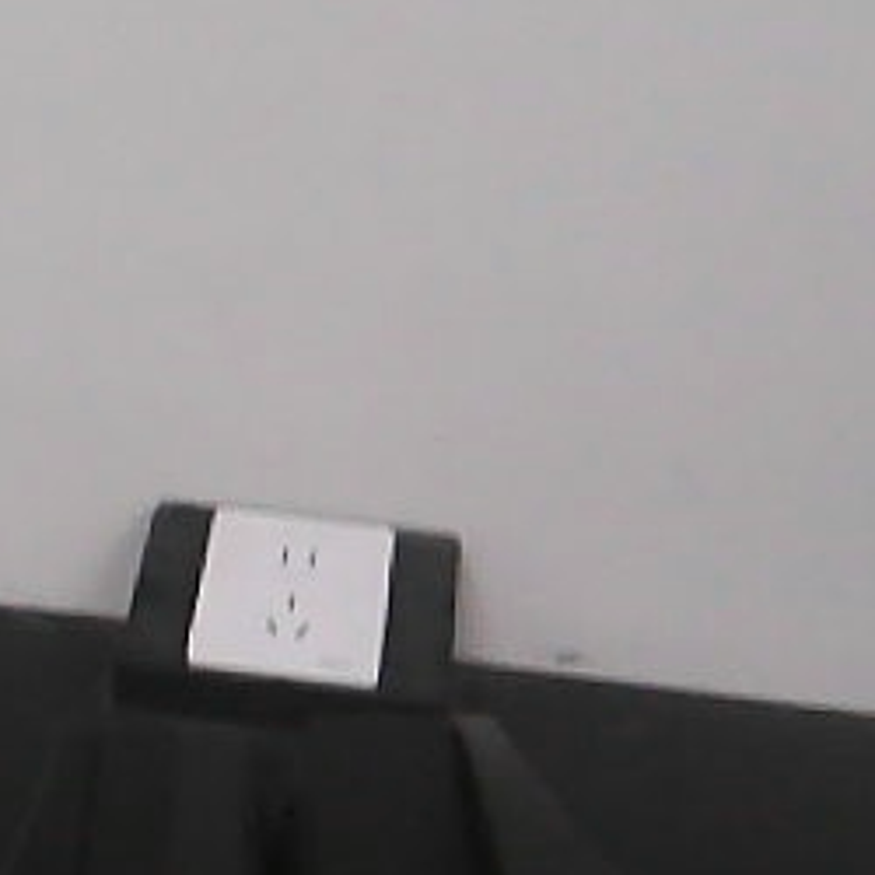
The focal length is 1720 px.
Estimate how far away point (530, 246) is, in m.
0.764
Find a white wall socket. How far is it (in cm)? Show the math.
Position in the image: (292, 596)
Edge pixels: (199, 585), (387, 609)
Apparent size = sqrt((387 - 199)^2 + (609 - 585)^2) = 190 px
Actual size ≈ 8.5 cm
Distance = focal length * actual size / apparent size = 1720 * 8.5 / 190 = 76.9 cm
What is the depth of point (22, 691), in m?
0.779
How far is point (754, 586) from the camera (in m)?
0.802
